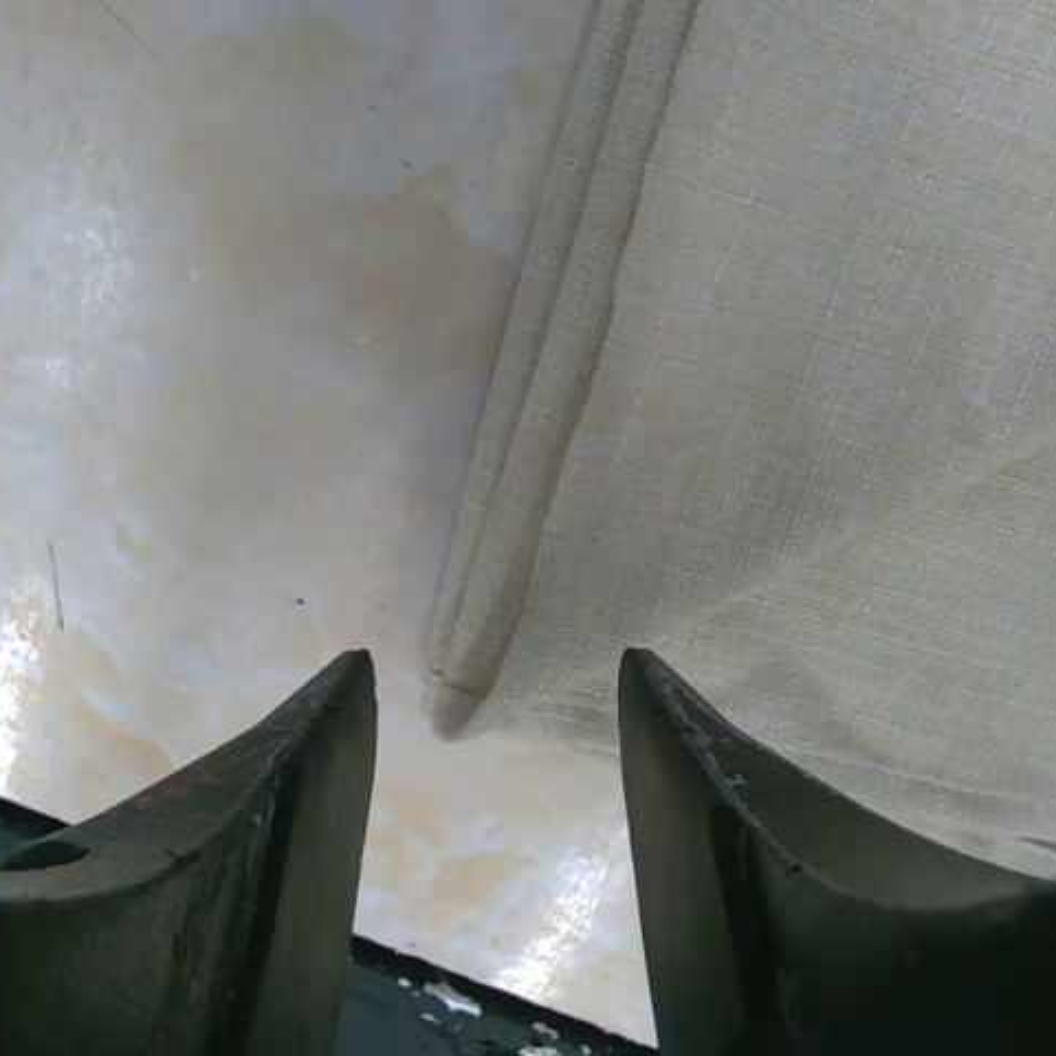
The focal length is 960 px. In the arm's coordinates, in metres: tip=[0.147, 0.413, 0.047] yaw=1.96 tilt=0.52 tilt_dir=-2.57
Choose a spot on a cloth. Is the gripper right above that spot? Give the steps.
Cloth: at (964, 441)
Going straight down, the gripper lands at: (516, 586)
Offset right in the image ≈ 0.076 m
Offset up in the image ≈ 0.030 m
Image right, in the arm's axes = (cos(yaw), sin(yaw)) = (cos(1.96), sin(1.96)) = (-0.379, 0.925)
Image up, in the arm's axes = (-sin(yaw), cos(yaw)) = (-0.925, -0.379)
Move = offset right × image right + offset up × image up = 0.076 × (-0.379, 0.925) + 0.030 × (-0.925, -0.379) = (-0.057, 0.059) m
Target = tip + move = (0.147, 0.413) + (-0.057, 0.059) = (0.090, 0.472) m
Length of the move = √((-0.057)² + 0.059²) = 0.082 m
Lined up (within 0.02 m)? 0.082 ≥ 0.02, so no
